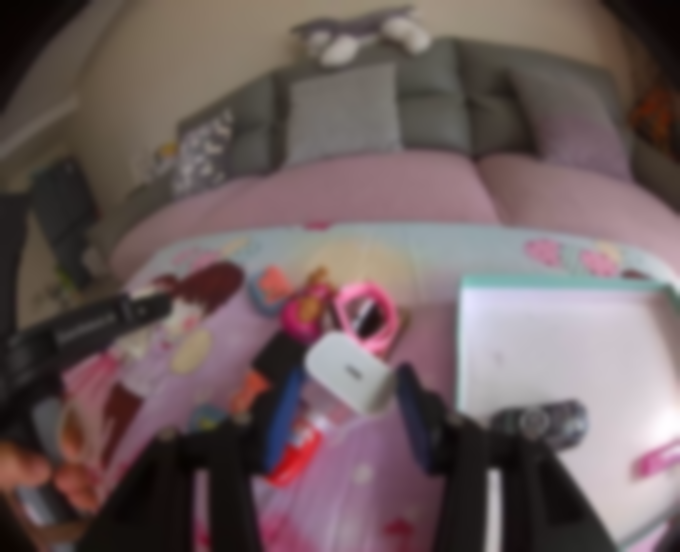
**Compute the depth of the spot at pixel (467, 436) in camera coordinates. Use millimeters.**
65

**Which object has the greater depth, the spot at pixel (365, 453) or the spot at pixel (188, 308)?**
spot at pixel (188, 308)

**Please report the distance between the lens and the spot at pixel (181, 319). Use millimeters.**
301

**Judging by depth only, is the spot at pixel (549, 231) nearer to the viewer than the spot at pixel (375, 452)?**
No

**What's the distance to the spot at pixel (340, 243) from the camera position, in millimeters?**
341

